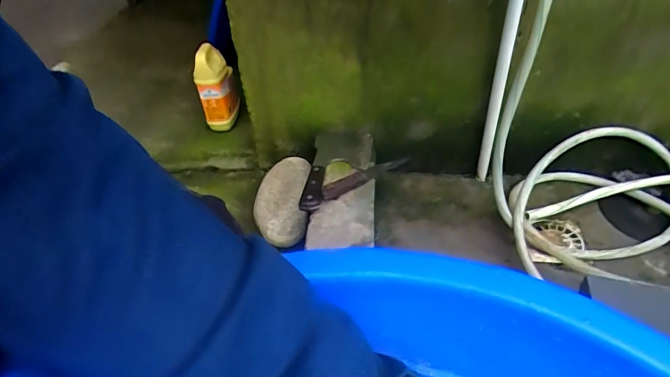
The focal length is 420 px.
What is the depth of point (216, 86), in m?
1.04
